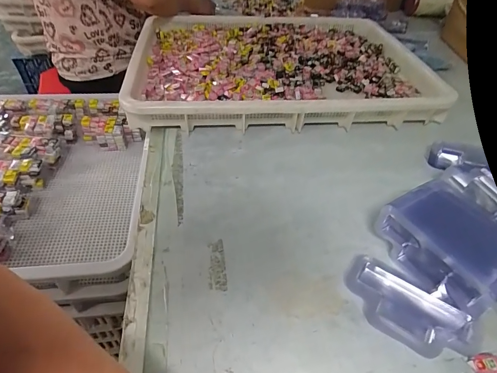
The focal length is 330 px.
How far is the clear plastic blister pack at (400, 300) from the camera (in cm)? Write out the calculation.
Edge pixels: (345, 274), (466, 349)
Physical size: about 15.7 cm
Apparent size = sqrt((466 - 345)^2 + (349 - 274)^2) = 142 px
Depth = focal length * physical size / apparent size = 330 * 15.7 / 142 = 36.5 cm
